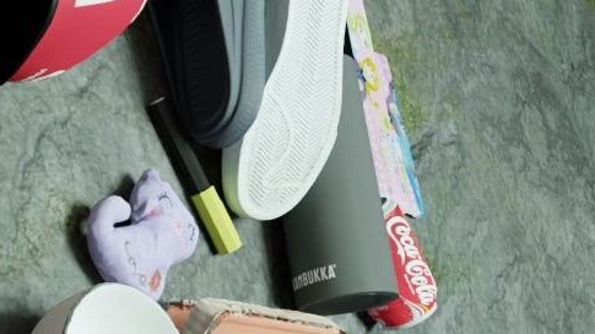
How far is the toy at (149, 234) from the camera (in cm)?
74.5
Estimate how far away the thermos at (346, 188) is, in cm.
92.3
